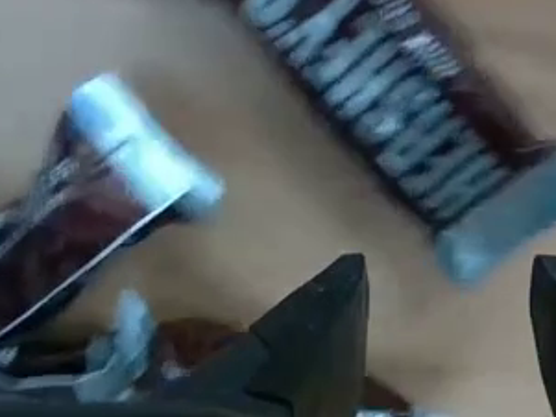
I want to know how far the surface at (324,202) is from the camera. 4.9 inches
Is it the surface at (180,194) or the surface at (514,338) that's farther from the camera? The surface at (514,338)
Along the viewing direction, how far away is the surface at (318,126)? 4.6 inches
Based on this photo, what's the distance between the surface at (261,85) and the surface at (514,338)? 3.1 inches
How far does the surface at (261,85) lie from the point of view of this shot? 4.5 inches
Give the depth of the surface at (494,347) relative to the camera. 5.3 inches
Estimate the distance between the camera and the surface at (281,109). 4.6 inches
